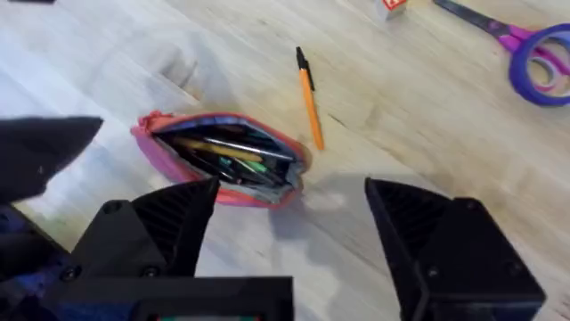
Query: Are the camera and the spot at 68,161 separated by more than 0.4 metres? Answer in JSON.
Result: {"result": false}
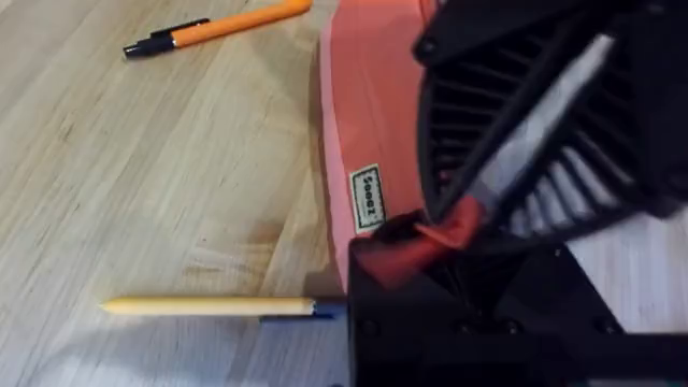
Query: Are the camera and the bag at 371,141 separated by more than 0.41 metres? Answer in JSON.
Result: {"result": false}
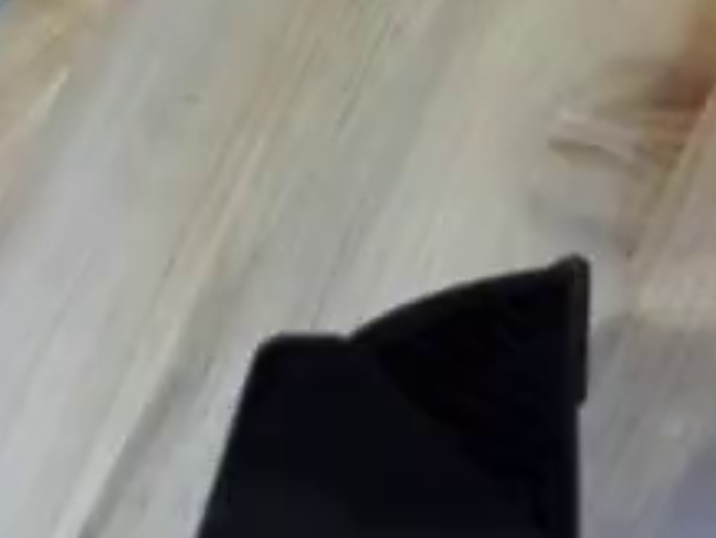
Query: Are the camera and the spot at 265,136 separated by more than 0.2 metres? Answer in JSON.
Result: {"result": true}
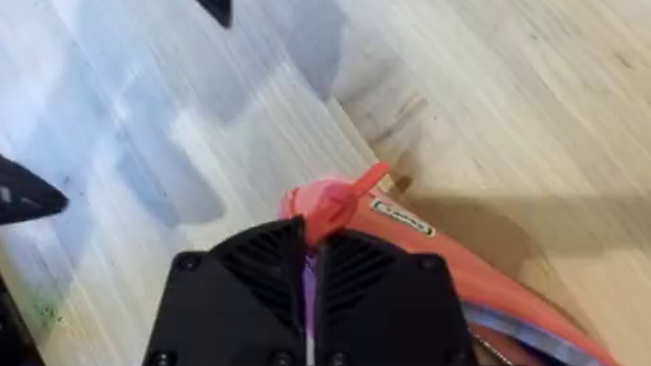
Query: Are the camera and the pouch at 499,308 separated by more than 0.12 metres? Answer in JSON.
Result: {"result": true}
